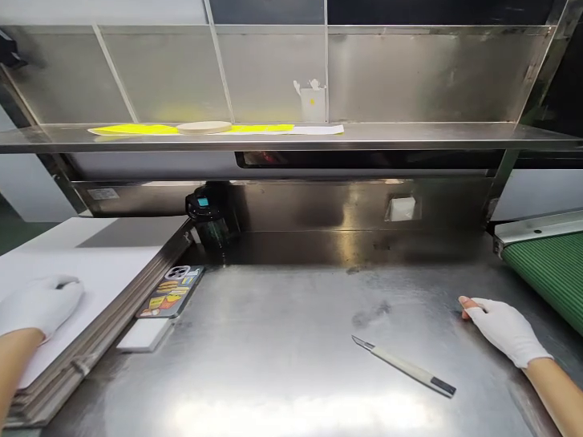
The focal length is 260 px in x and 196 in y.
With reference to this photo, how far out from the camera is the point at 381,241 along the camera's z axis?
2.412 feet

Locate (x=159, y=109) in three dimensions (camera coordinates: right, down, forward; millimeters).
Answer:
(-293, -326, 606)

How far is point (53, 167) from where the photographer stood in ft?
2.53

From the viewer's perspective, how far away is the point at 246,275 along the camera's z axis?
68.0 centimetres

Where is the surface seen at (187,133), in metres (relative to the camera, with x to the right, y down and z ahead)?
(-0.197, -0.216, 0.516)

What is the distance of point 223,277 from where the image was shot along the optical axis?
26.87 inches

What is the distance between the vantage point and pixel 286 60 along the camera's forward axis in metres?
0.48

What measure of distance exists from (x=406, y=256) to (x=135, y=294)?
0.63m

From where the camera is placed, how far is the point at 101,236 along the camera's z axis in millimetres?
3341

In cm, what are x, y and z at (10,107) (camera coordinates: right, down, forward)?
(-61.2, -32.9, 64.8)

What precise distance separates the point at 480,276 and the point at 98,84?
1.04m

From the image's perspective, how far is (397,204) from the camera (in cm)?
68.4

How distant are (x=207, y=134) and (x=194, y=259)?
50.6cm

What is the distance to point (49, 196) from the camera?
33.75 inches

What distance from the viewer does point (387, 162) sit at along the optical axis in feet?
4.19
